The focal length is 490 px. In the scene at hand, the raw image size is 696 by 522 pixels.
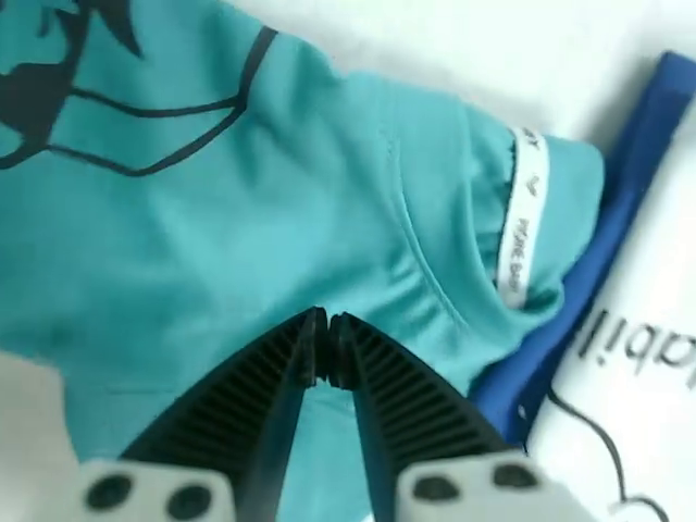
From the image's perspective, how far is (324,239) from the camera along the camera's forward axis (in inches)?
6.20

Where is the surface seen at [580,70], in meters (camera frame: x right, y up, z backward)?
(0.068, 0.059, -0.152)

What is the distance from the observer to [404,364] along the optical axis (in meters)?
0.11

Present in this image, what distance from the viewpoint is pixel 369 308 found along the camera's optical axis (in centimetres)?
16.1

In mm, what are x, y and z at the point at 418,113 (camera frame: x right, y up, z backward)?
(16, 40, -134)

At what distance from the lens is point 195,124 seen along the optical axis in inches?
5.82

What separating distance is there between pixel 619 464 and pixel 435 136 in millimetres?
132

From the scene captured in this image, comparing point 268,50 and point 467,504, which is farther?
point 268,50

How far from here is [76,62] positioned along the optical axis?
0.14 meters

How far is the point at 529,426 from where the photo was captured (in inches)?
6.96

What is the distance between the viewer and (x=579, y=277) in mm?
155

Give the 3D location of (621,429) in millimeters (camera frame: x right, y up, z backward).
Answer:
(89, -57, -167)

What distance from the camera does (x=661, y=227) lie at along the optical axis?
142mm

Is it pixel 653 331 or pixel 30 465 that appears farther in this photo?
pixel 30 465

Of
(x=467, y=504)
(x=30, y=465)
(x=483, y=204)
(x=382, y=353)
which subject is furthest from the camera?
(x=30, y=465)

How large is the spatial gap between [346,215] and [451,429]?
79 mm

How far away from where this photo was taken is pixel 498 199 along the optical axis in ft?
0.45

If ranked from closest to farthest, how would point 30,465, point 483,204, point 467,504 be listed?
point 467,504 → point 483,204 → point 30,465

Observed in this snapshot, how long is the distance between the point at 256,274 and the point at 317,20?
0.264 ft

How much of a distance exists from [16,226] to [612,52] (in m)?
0.20

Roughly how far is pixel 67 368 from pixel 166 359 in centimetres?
4.3

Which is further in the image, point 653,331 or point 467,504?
point 653,331

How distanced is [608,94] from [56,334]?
8.02 inches
